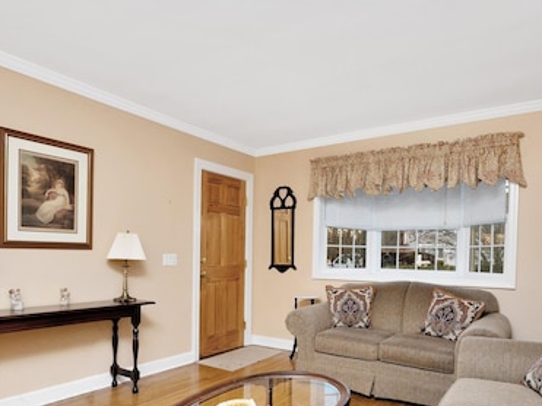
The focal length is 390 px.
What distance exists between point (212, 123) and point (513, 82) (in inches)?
109

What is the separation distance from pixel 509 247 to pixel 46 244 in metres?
3.97

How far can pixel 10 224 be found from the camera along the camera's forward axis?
2.90 meters

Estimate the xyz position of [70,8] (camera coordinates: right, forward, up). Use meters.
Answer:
(-1.13, 2.36, 1.09)

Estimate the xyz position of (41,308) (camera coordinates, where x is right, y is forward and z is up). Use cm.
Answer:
(-168, 287, -79)

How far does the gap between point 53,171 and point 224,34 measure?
5.71 feet

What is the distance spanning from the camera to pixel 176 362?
12.9ft

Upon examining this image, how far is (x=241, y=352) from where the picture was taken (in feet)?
14.8

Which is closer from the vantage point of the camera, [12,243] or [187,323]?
[12,243]

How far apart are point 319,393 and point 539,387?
1135 millimetres

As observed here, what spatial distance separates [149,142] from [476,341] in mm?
3263

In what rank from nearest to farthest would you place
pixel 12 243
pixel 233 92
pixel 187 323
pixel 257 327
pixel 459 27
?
1. pixel 459 27
2. pixel 12 243
3. pixel 233 92
4. pixel 187 323
5. pixel 257 327

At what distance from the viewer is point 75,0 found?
2.29 metres

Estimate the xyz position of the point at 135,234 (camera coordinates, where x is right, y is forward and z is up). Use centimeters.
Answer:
(-120, 351, -29)

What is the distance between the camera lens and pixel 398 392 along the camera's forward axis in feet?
9.83

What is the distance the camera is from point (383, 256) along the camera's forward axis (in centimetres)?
439

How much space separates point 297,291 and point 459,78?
112 inches

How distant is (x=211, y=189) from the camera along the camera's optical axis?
4.60 meters

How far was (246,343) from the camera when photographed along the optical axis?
4900 mm

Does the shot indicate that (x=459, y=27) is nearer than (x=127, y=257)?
Yes

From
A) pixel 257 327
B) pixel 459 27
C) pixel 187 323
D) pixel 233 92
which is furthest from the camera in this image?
pixel 257 327

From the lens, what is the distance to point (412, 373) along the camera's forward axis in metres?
2.96
